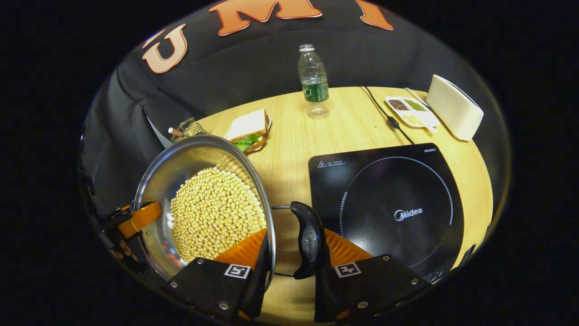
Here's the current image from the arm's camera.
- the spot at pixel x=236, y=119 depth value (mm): 350
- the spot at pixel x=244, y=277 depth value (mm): 59
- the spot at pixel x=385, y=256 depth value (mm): 65
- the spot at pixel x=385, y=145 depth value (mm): 236
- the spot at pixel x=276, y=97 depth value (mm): 463
